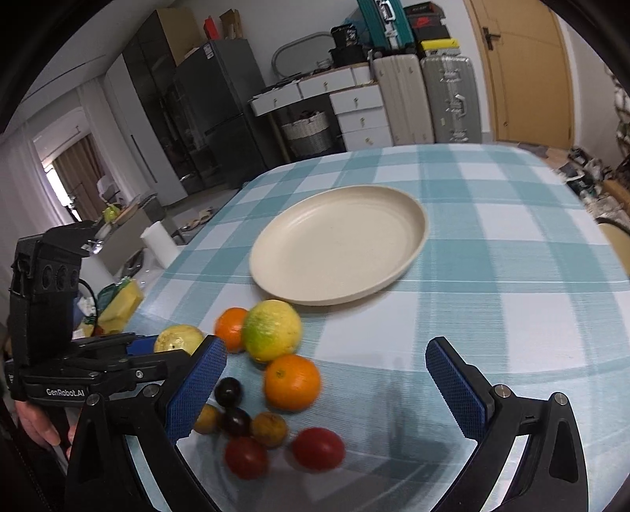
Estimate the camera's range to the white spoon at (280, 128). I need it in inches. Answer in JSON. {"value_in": null}
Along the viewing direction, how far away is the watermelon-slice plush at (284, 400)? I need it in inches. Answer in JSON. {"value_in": null}
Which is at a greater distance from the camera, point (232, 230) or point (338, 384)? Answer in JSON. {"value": "point (232, 230)"}
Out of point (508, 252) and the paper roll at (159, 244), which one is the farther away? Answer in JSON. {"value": "paper roll at (159, 244)"}
